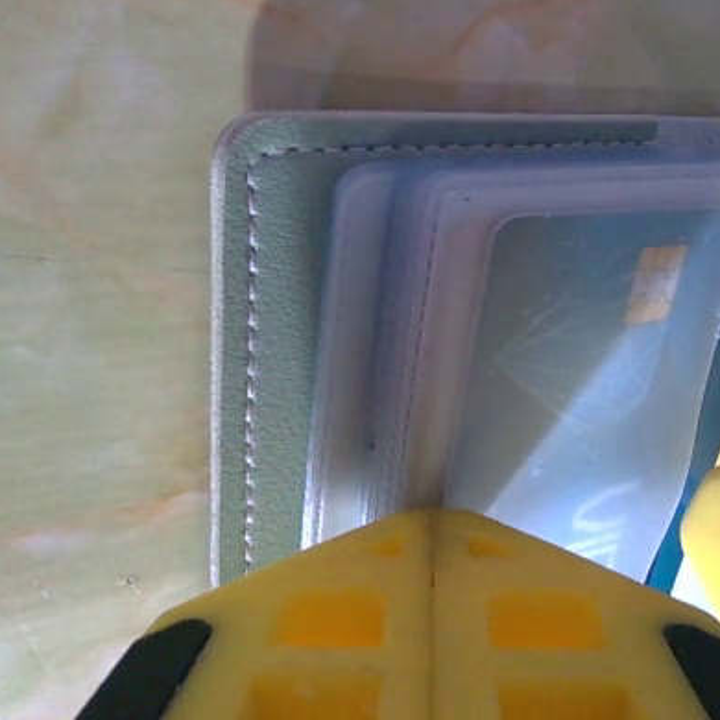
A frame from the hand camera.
(1) In this picture, how far from the camera is the open card holder @ column 233, row 333? Report lengths in inches.
Solution: ~3.1 in
(2) which direction should the robot hand go, and how much, to face the open card holder @ column 233, row 333 straight on
Report lengths in inches.
Solution: left: 0.9 in, then up: 1.1 in
